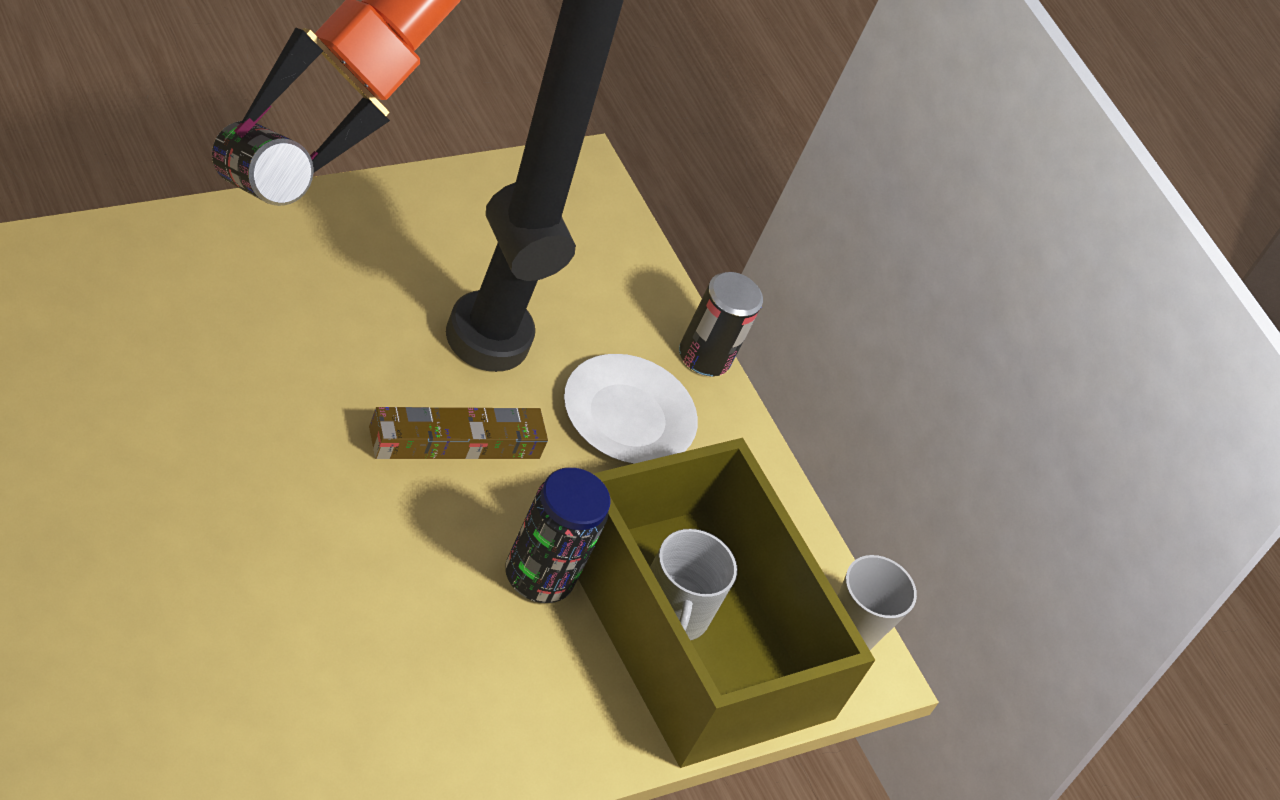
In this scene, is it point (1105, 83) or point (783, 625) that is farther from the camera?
point (1105, 83)

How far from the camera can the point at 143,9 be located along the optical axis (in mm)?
4065

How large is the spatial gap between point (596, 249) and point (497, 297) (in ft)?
0.884

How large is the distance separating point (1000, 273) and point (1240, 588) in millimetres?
1124

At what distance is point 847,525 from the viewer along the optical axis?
350.2 centimetres

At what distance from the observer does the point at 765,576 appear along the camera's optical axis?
8.999ft

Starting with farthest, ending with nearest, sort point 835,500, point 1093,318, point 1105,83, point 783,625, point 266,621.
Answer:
point 1105,83 > point 835,500 > point 1093,318 > point 783,625 > point 266,621

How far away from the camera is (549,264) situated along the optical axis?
2741 millimetres

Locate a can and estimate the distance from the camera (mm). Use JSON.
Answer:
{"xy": [263, 164], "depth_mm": 2413}

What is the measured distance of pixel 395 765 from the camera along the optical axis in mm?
2502

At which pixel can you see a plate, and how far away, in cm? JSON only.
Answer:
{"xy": [630, 408], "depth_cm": 288.5}

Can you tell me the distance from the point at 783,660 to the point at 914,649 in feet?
2.382

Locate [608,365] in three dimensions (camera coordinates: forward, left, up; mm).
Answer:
(2903, 37, 40)

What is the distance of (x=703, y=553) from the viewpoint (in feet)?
8.889

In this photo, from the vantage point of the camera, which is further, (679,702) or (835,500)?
(835,500)

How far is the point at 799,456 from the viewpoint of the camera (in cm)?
357.6

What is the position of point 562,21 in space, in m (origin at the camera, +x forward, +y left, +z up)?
(2.481, 0.077, 0.376)

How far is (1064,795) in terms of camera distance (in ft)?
11.915

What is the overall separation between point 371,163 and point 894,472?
110.2cm
